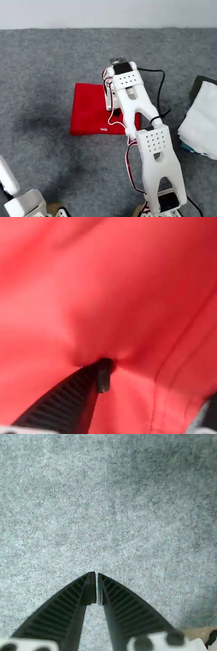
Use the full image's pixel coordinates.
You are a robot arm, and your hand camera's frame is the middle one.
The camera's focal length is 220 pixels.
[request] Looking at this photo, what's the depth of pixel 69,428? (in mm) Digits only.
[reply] 83
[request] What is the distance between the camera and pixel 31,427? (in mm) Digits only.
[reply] 79
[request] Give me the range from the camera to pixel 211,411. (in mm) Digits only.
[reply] 84
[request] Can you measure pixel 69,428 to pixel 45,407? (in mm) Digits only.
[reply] 14
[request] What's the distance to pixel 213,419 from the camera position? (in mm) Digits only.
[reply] 80
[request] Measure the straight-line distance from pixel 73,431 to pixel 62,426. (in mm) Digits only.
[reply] 4
